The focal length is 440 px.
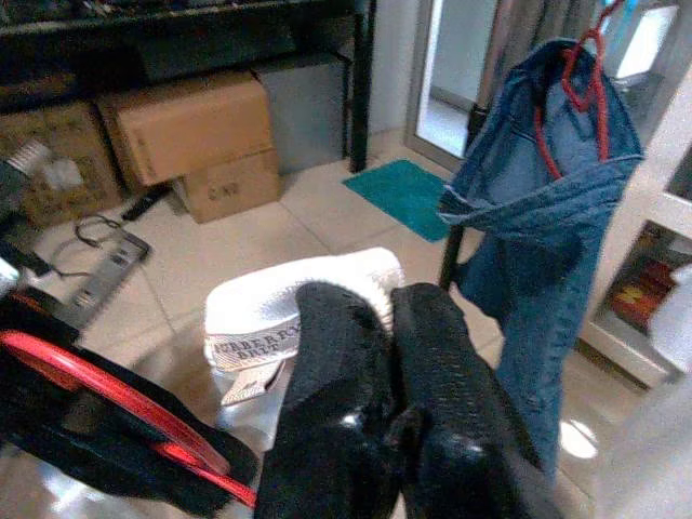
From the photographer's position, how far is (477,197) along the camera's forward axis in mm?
547

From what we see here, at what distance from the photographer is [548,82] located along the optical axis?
19.83 inches

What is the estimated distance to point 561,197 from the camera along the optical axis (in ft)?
1.163

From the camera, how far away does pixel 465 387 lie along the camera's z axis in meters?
0.062

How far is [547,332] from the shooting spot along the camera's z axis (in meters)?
0.425

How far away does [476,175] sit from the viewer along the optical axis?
21.10 inches

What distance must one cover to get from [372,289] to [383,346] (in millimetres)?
18

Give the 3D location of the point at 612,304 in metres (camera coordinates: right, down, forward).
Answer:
(0.678, 0.124, 1.109)

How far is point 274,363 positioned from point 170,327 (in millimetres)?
1210

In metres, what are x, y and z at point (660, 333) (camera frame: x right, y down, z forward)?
(0.385, 0.096, 0.535)

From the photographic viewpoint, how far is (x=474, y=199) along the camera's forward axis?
0.542m

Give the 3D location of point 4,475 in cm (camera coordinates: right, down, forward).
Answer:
(-72.7, 46.4, 92.2)

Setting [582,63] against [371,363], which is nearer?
[371,363]

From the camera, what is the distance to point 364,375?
62 millimetres

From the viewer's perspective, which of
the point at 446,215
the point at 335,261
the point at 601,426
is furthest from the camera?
the point at 601,426

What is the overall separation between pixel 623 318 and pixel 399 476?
1.248 meters

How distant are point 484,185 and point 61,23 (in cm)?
117.6

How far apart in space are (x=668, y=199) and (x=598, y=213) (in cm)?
66.6

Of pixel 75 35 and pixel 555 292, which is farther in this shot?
pixel 75 35

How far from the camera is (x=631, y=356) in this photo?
3.415ft

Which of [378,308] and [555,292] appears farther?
[555,292]

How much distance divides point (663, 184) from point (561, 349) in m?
0.655

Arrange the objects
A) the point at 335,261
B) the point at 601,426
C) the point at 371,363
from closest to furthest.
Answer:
the point at 371,363 < the point at 335,261 < the point at 601,426
